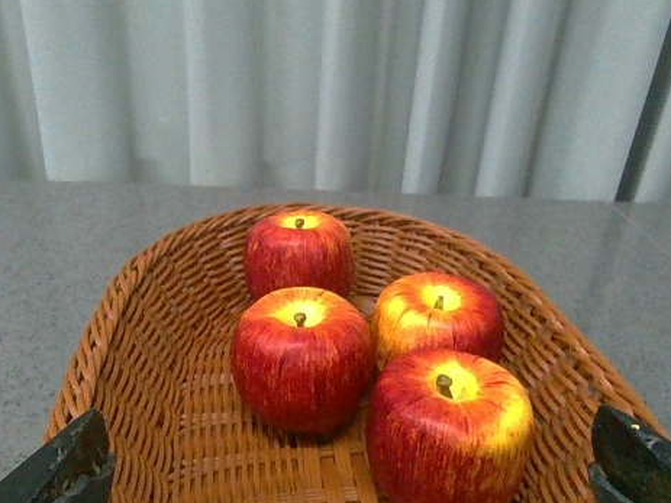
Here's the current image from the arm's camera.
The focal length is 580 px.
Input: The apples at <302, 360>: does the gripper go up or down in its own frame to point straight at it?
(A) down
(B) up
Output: (A) down
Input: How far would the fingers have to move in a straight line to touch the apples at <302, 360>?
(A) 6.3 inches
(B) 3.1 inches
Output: (A) 6.3 inches
